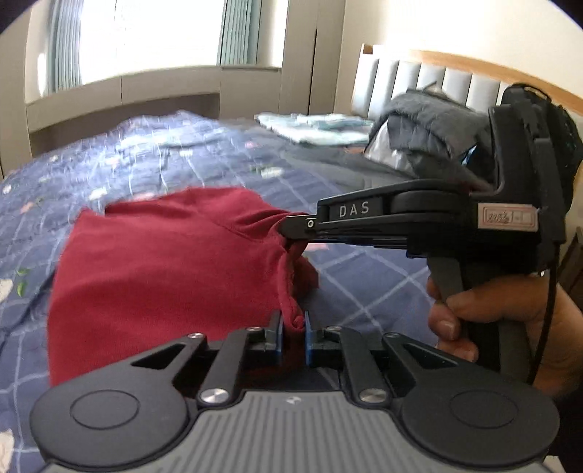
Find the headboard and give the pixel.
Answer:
(437, 80)

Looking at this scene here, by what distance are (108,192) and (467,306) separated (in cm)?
58.5

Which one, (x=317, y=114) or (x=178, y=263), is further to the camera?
(x=317, y=114)

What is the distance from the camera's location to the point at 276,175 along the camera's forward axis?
1.630 feet

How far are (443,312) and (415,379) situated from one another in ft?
0.29

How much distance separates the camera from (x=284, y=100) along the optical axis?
1.85 metres

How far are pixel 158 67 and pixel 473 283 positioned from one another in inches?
95.44

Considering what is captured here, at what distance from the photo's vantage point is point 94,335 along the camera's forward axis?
0.456ft

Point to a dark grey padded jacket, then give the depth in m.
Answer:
(430,127), 0.568 m

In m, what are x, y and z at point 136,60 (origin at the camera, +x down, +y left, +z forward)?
(-1.528, 1.263, 1.470)

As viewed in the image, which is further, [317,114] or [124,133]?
[317,114]

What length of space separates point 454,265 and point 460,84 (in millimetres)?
1393

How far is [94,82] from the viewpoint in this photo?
3.448 feet

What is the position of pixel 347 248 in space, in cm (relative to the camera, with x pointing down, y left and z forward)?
(-0.4, -6.2, 31.3)

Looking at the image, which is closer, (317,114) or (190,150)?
(190,150)

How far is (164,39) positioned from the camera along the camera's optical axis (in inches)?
58.25

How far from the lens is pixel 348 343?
0.09m

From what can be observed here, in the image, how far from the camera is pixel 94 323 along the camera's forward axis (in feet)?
0.47

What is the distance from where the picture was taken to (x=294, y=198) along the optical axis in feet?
1.37

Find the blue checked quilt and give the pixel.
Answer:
(364, 284)
